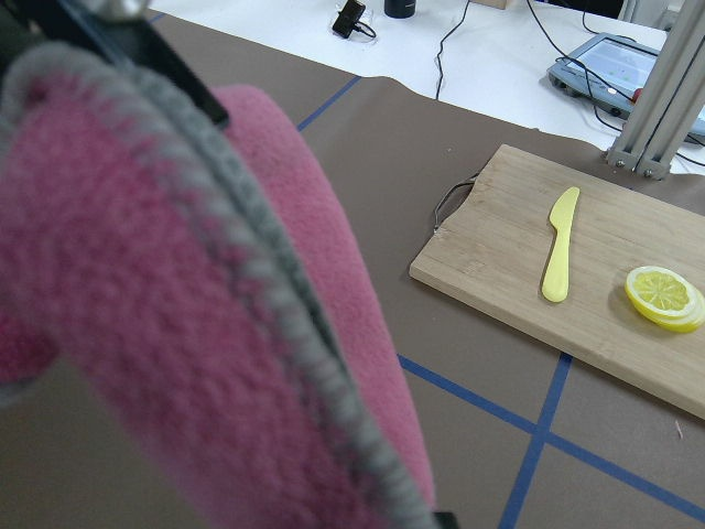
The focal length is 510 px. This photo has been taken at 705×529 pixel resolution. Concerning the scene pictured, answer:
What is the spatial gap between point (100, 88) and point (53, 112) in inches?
0.43

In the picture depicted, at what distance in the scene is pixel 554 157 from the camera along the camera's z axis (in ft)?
2.065

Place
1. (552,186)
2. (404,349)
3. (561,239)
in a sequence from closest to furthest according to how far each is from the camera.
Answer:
1. (404,349)
2. (561,239)
3. (552,186)

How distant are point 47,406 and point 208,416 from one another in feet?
1.251

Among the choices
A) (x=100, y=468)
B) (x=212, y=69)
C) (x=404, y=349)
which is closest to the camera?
(x=100, y=468)

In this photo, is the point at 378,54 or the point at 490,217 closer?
the point at 490,217

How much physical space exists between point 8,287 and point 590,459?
15.84 inches

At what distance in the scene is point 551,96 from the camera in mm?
934

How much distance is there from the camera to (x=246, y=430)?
0.361 ft

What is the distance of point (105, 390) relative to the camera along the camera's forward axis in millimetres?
112

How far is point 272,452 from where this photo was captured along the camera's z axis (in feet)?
0.368

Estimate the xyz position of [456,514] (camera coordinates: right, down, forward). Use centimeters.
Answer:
(7.3, 17.8, 36.0)

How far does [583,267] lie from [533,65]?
0.664 meters

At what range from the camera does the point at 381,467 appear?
11.5cm

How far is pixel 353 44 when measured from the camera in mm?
1060

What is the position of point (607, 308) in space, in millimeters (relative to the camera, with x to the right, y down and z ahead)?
(230, 41, 461)

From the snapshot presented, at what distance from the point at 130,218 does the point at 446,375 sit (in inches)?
14.48

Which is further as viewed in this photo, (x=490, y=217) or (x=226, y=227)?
(x=490, y=217)

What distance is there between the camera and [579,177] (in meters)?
0.585

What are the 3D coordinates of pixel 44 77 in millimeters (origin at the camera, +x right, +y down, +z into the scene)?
(-65, -39, 106)

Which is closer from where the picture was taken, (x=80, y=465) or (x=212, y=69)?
(x=80, y=465)

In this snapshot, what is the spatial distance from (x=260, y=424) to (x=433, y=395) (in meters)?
0.330

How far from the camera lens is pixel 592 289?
47.5cm
